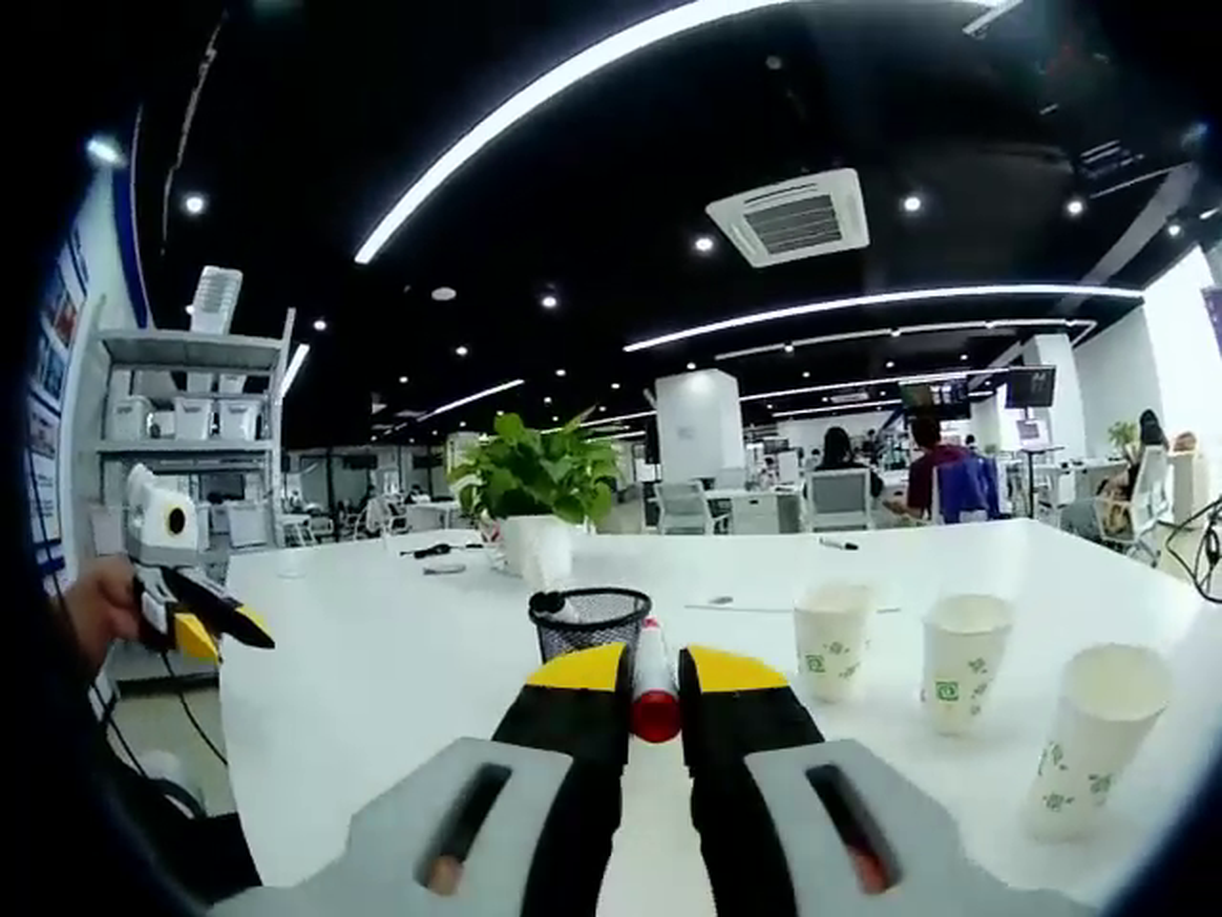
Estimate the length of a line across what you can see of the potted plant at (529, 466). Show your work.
Physical size ≈ 25.3 cm
Edge pixels: (496, 418), (571, 525)
Apparent size = √((571 - 496)² + (525 - 418)²) = 131 px
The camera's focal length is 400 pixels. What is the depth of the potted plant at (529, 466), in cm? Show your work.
Depth = focal length × physical size / apparent size = 400 × 25.3 / 131 = 77.3 cm
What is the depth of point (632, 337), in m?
4.675
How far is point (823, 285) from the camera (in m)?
3.415
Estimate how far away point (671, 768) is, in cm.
20.2
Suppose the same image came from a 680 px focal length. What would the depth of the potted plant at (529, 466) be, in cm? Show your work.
Depth = focal length × physical size / apparent size = 680 × 25.3 / 131 = 131.3 cm
